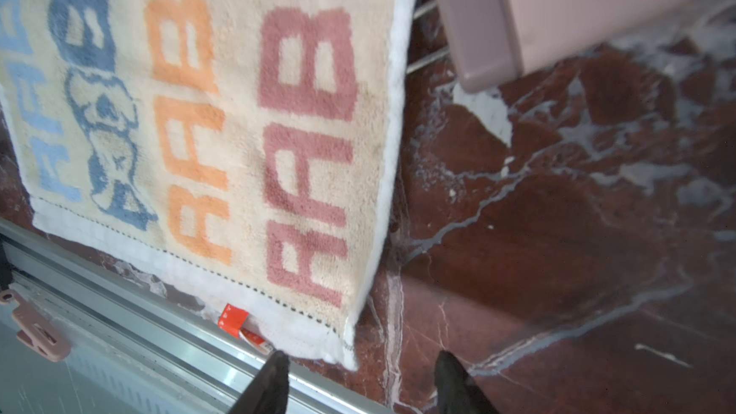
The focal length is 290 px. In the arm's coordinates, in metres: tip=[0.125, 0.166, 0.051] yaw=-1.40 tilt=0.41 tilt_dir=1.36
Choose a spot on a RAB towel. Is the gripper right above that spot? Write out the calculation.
RAB towel: at (198, 74)
Where the gripper would land: (391, 286)
Offset right in the image ≈ -0.086 m
Offset up in the image ≈ 0.087 m
Image right, in the arm's axes = (cos(yaw), sin(yaw)) = (cos(-1.40), sin(-1.40)) = (0.170, -0.985)
Image up, in the arm's axes = (-sin(yaw), cos(yaw)) = (0.985, 0.170)
Move = offset right · image right + offset up · image up = -0.086 · (0.170, -0.985) + 0.087 · (0.985, 0.170) = (0.071, 0.099) m
New position = tip + move = (0.125, 0.166) + (0.071, 0.099) = (0.196, 0.265) m
Distance to move = √(0.071² + 0.099²) = 0.122 m
Lined up (within 0.02 m)? 0.122 ≥ 0.02, so no
